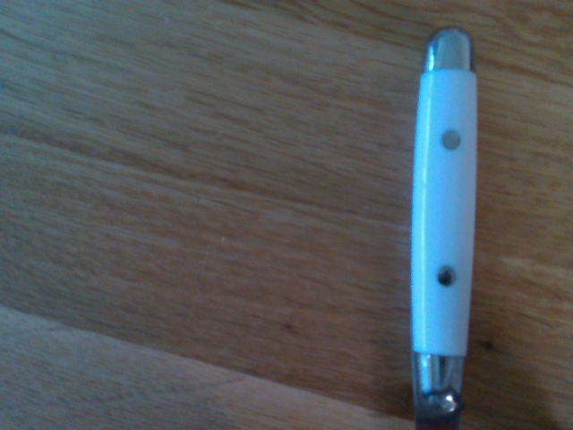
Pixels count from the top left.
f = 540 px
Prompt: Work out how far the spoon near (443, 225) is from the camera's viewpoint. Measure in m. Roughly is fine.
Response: 0.14 metres

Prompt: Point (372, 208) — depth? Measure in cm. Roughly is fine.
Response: 15 centimetres

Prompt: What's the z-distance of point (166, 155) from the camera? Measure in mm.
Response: 156 millimetres

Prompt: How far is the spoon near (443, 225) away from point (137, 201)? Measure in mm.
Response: 84 millimetres

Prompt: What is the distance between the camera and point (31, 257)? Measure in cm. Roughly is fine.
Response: 15 centimetres

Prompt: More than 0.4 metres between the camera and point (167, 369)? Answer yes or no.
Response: no

